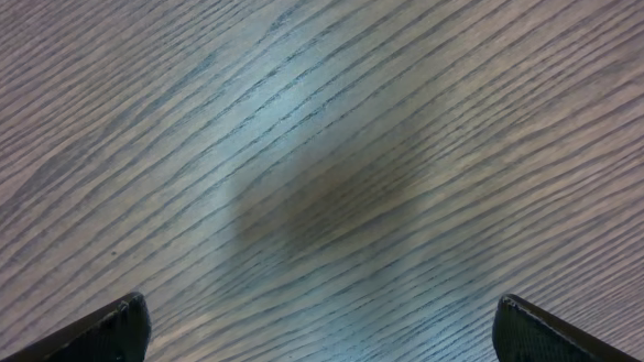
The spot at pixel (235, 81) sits 19.2 centimetres from the camera.
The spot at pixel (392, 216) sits 20.0 centimetres from the camera.
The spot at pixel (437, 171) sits 19.8 centimetres from the camera.
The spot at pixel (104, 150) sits 19.5 centimetres from the camera.
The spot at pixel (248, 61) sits 19.1 centimetres from the camera.
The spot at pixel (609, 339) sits 21.0 centimetres from the camera.
